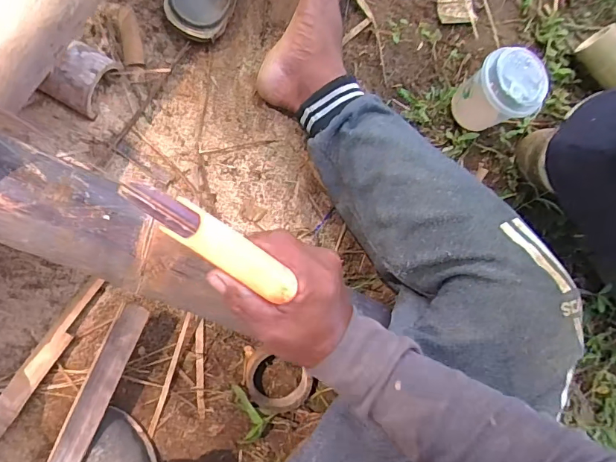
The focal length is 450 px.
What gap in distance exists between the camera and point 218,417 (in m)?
0.59

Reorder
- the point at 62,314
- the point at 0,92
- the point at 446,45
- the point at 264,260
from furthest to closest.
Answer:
1. the point at 446,45
2. the point at 62,314
3. the point at 0,92
4. the point at 264,260

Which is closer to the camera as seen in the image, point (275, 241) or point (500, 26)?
point (275, 241)

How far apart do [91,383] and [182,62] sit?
0.42m

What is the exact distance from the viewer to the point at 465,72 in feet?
2.19

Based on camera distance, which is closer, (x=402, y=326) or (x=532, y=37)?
(x=402, y=326)

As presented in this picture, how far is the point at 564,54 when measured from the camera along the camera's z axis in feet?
2.30

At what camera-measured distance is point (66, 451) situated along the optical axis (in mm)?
506

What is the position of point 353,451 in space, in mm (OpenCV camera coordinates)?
(41, 202, 413)

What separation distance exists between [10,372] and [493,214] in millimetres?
588

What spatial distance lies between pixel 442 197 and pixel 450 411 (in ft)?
0.75

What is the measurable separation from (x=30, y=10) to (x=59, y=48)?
43 mm

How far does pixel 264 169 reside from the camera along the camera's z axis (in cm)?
60.7

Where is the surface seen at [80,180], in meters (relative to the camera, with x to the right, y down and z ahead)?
(-0.217, -0.048, 0.418)

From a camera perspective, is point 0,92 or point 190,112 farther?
point 190,112

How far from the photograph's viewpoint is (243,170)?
601 mm

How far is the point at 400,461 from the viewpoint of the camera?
0.39 meters

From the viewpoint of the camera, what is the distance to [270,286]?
299mm

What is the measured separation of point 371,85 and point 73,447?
0.60 metres

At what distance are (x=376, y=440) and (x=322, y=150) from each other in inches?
12.77

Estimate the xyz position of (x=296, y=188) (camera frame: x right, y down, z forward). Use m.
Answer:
(-0.016, -0.059, 0.614)

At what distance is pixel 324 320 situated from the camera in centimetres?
31.8

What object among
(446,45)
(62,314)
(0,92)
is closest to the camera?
(0,92)
